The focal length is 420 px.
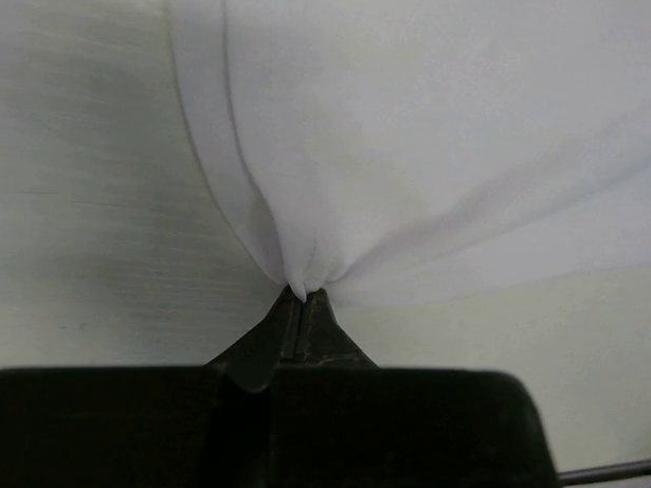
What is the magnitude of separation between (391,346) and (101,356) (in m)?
0.114

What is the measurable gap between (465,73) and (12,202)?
5.31 inches

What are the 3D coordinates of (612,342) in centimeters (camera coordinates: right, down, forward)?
(16.2, 5.6, 23.3)

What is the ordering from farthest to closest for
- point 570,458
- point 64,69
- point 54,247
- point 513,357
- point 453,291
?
point 570,458
point 513,357
point 453,291
point 54,247
point 64,69

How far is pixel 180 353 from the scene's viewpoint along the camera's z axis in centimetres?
15.2

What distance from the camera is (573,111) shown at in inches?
5.70

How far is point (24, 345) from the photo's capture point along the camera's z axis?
0.133 m

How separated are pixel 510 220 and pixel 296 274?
0.087 m

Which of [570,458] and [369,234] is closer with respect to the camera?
[369,234]

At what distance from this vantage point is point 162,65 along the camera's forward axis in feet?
0.344

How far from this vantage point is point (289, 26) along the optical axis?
0.352ft

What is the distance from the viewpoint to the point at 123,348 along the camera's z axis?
14.4 centimetres

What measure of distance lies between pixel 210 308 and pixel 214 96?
0.236ft

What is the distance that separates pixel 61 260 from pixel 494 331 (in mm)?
180

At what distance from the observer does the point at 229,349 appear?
0.294 feet

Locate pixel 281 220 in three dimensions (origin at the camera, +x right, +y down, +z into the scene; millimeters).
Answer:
(-14, -8, 135)

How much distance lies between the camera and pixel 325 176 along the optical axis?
0.133 metres

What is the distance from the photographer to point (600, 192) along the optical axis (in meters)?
0.170

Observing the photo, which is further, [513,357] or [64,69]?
[513,357]

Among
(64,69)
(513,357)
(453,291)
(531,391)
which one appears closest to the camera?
(64,69)

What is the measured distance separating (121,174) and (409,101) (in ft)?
0.284

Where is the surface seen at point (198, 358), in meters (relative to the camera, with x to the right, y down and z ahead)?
(-0.048, 0.043, 0.155)
